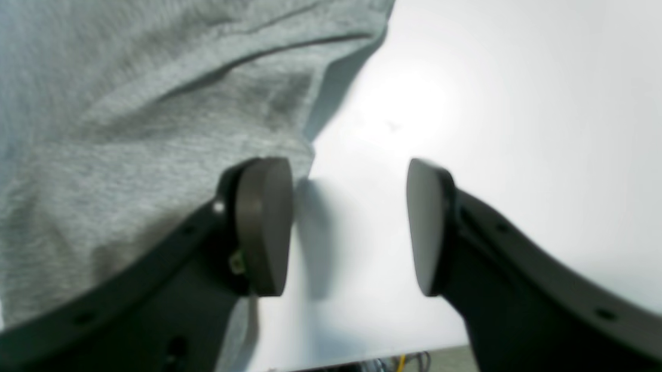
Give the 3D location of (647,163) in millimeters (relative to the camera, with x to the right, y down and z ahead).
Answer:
(95, -7, 93)

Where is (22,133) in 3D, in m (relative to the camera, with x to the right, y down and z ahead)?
(-0.171, -0.029, 0.190)

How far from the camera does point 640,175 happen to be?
0.093 m

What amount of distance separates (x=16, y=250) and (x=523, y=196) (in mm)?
246

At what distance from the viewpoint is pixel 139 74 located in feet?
0.518

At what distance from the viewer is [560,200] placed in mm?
101

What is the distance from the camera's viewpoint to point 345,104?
0.125m

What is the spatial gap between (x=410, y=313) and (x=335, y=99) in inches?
3.36

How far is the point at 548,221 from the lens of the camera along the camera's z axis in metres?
0.102

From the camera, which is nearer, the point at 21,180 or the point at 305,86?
the point at 305,86

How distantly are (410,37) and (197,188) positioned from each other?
0.358 feet

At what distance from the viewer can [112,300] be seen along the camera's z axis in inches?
2.29

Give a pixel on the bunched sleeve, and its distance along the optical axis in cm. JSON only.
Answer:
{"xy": [144, 102], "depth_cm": 15.2}

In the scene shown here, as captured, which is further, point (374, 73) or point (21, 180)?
point (21, 180)

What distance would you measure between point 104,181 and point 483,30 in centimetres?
17.8

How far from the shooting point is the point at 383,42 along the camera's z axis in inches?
4.70

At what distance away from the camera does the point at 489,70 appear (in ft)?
0.352
